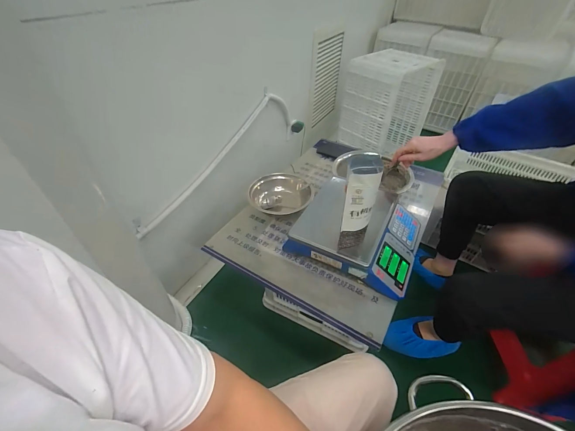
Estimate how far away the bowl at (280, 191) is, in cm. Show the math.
Opposite edges: (247, 194), (313, 194)
Actual size ≈ 22.4 cm
Size in pixels = 313 - 247 = 66 px
Focal length ≈ 270 px
Distance from the camera = focal length · actual size / size in pixels = 270 · 22.4 / 66 = 91.6 cm
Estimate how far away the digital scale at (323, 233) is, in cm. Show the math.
Opposite edges: (292, 226), (409, 278)
Actual size ≈ 36.9 cm
Size in pixels = √((409 - 292)² + (278 - 226)²) = 128 px
Distance from the camera = focal length · actual size / size in pixels = 270 · 36.9 / 128 = 77.8 cm
